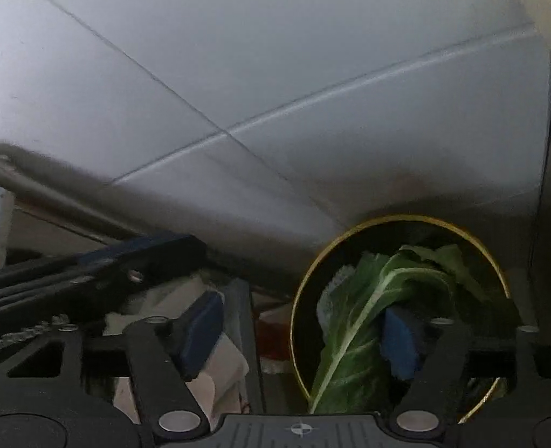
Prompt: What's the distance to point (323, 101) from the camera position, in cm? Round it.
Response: Point (323, 101) sits about 25cm away.

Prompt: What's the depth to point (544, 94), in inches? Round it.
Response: Maybe 9in.

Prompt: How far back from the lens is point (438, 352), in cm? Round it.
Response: It's roughly 8cm from the lens.

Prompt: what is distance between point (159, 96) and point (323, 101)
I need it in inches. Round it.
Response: Roughly 4in in a straight line.

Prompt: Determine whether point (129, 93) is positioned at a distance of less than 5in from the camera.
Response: no

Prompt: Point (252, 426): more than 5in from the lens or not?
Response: no

